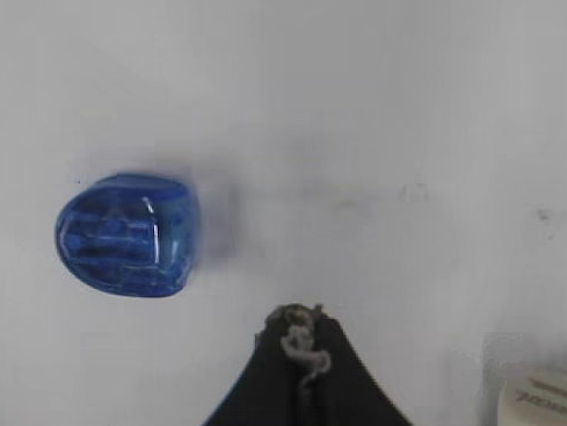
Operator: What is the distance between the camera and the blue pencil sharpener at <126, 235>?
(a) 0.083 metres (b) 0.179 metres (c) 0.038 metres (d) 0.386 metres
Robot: b
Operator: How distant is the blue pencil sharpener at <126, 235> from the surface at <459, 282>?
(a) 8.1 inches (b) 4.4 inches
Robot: b
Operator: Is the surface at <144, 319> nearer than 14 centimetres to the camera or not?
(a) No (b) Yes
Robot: a
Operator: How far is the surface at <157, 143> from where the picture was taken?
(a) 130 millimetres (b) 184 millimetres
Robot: b
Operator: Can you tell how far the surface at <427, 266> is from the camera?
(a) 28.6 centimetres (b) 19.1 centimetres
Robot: b
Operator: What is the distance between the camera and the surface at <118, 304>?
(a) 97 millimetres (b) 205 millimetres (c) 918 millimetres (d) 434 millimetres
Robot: b
